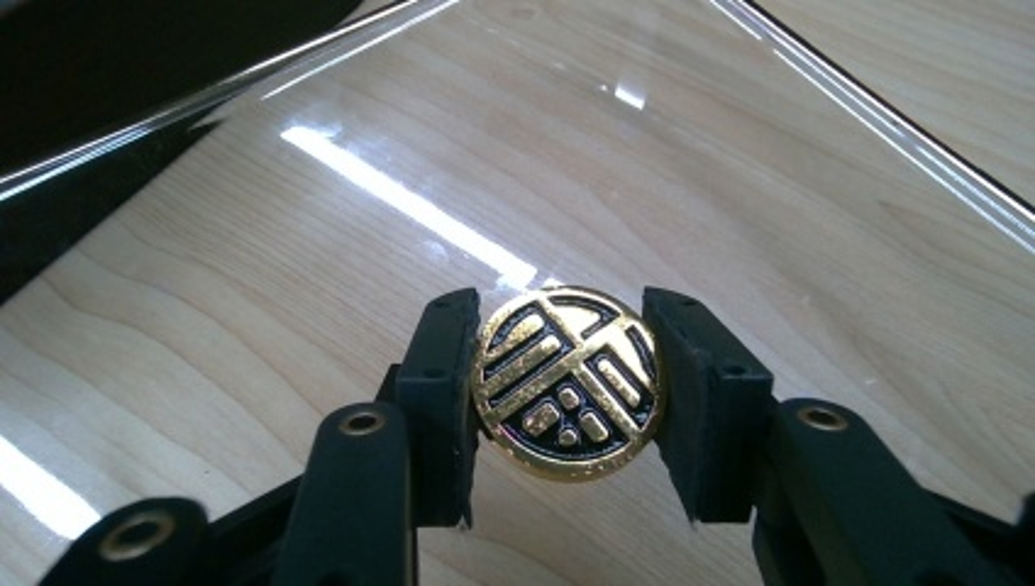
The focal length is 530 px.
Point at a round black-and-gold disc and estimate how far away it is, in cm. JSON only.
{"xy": [565, 387], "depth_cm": 8.8}
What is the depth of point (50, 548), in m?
0.137
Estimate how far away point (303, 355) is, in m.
0.160
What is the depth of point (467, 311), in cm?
9.6
